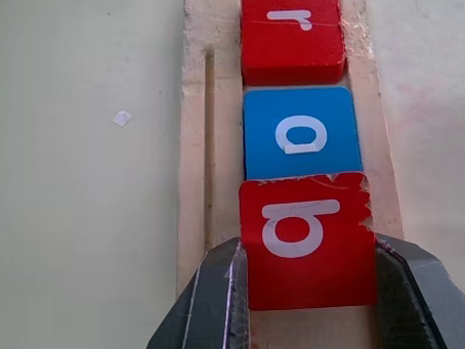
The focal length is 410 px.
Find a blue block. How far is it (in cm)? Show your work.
Pixel: (299, 129)
Endpoints: (245, 135), (355, 127)
Apparent span = sqrt((355 - 245)^2 + (135 - 127)^2) = 110 px
Real span ≈ 3.1 cm
Distance from the camera = focal length * real span / apparent span = 410 * 3.1 / 110 = 11.6 cm
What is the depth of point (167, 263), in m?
0.11
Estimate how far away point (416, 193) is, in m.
0.12
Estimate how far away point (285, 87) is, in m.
0.12
